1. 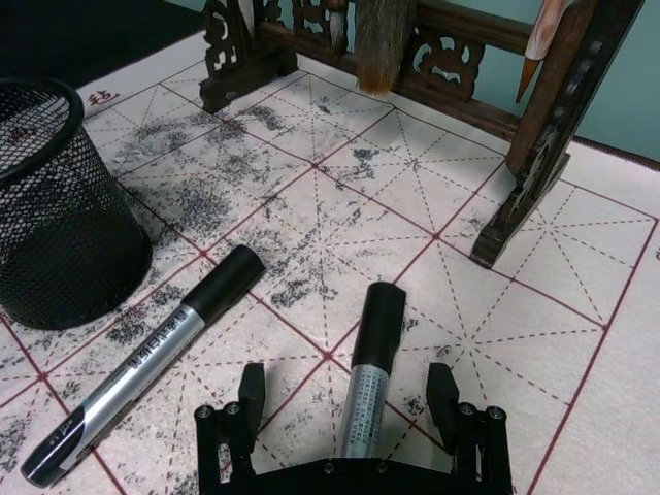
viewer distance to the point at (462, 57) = 0.227 m.
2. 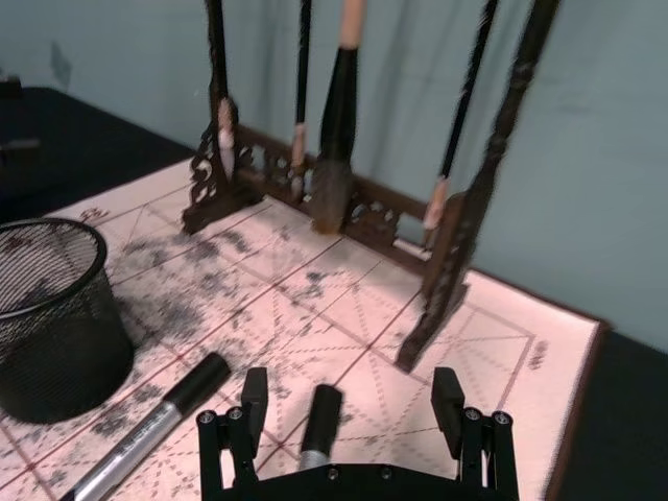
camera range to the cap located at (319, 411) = 0.260 m.
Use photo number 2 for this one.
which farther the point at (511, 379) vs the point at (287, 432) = The point at (511, 379).
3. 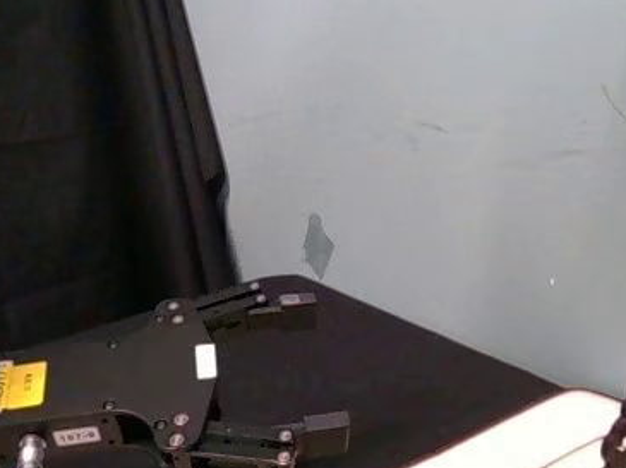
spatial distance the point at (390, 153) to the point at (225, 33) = 0.304 m.
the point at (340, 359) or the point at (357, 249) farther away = The point at (357, 249).
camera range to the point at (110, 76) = 0.855 m.
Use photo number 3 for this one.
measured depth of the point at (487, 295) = 0.539 m.
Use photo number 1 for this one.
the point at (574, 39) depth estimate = 0.177 m.
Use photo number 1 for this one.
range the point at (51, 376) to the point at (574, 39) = 0.294 m.
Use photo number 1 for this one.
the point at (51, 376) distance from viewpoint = 0.200 m.
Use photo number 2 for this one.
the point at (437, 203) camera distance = 0.275 m.
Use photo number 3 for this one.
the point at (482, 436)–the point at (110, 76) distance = 0.645 m.
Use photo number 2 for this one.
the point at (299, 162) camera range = 0.340 m.
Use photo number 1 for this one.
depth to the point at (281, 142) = 0.314 m.
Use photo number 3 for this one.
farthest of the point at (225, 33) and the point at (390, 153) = The point at (225, 33).
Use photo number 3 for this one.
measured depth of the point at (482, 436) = 0.429 m.
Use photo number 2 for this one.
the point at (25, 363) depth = 0.223 m.
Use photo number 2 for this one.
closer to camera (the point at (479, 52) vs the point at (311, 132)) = The point at (479, 52).
